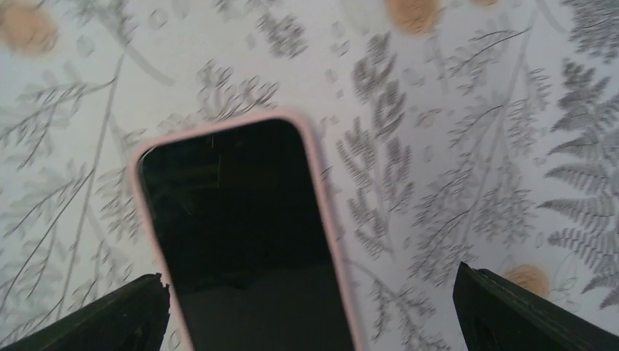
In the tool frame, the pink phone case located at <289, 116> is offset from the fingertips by 1.4 cm to the left, 3.5 cm up and 7.0 cm forward.
